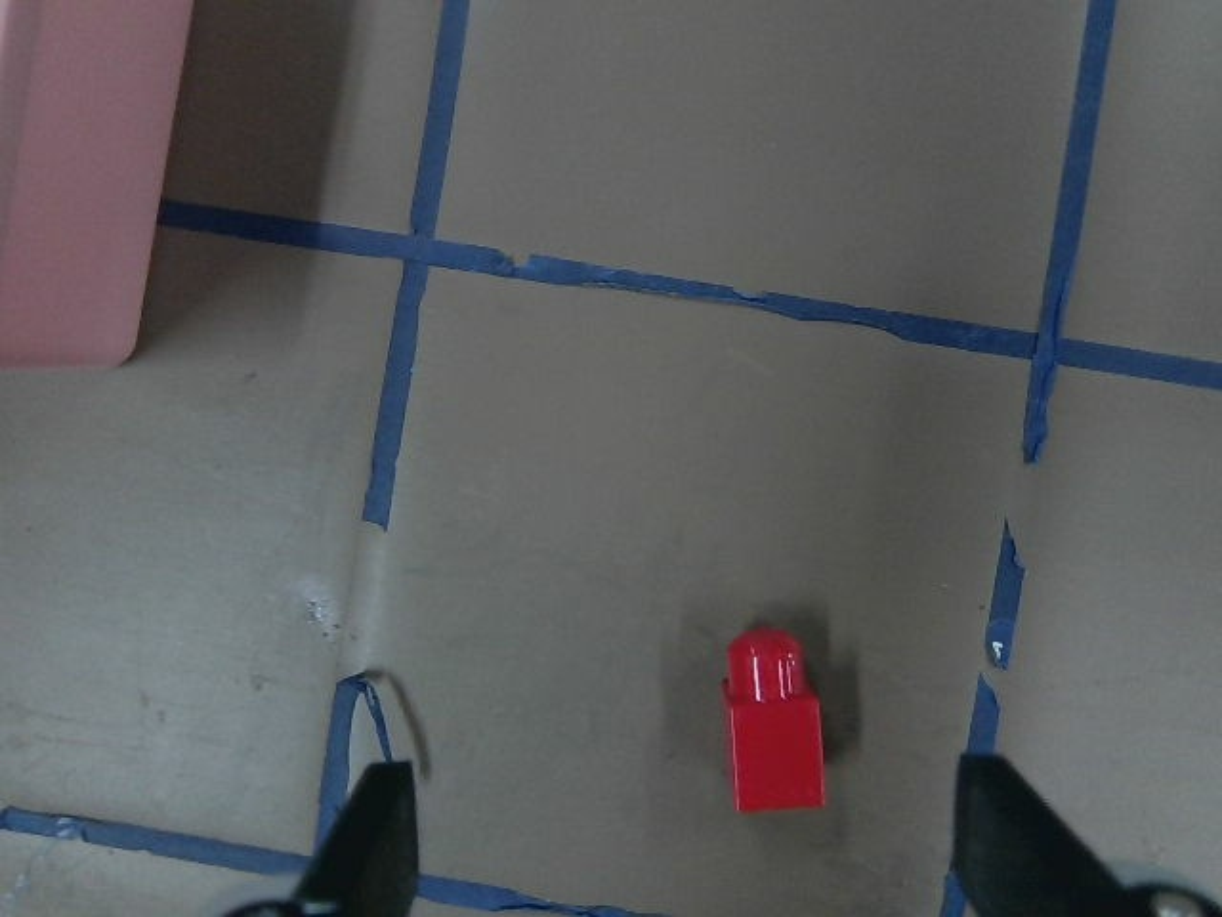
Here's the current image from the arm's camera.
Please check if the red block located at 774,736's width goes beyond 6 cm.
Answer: No.
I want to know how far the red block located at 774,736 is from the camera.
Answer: That's 30 cm.
